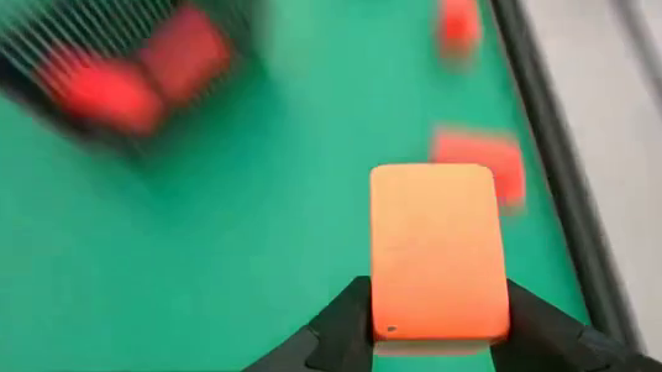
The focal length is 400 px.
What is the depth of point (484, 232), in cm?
8.9
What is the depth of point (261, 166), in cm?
27.7
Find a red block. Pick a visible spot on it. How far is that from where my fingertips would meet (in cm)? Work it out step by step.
Where the fingertips would meet: pixel (428, 290), depth ≈ 10.9 cm
Red block: pixel (185, 53), depth ≈ 27.4 cm
Forward = object depth − fingertip depth = 27.4 − 10.9 = 16.5 cm
Right of the fingertips ≈ -15.2 cm
Down from the fingertips ≈ -13.6 cm
Distance = √(forward² + right² + down²) = √(16.5² + (-15.2)² + (-13.6)²) = 26.2 cm
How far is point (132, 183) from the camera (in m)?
0.261
